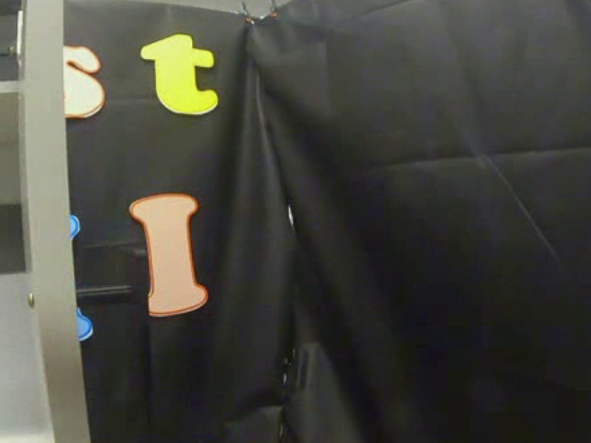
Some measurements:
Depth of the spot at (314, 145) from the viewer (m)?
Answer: 1.005 m.
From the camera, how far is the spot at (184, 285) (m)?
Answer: 0.965 m.
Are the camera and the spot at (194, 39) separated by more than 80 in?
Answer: No.
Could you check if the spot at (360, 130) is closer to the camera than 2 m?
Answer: Yes.
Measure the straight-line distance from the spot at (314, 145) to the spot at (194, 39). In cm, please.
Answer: 48.5 cm.
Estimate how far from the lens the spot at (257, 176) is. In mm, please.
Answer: 1110 mm.
